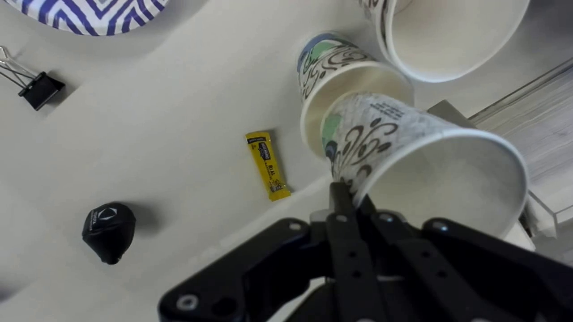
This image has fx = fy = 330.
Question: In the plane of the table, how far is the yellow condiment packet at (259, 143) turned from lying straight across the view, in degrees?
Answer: 75

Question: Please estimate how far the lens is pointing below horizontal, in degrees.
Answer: 51

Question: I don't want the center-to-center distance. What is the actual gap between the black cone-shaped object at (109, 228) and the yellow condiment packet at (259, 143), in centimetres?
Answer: 15.8

